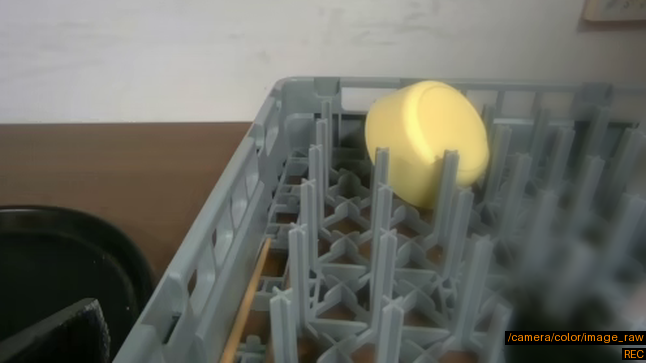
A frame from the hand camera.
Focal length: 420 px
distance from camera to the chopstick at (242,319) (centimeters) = 28.9
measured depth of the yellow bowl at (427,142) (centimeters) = 35.3
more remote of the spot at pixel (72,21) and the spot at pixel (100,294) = spot at pixel (72,21)
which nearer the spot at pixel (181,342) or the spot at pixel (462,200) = spot at pixel (181,342)
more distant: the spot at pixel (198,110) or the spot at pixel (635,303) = spot at pixel (198,110)
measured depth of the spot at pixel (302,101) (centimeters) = 49.0
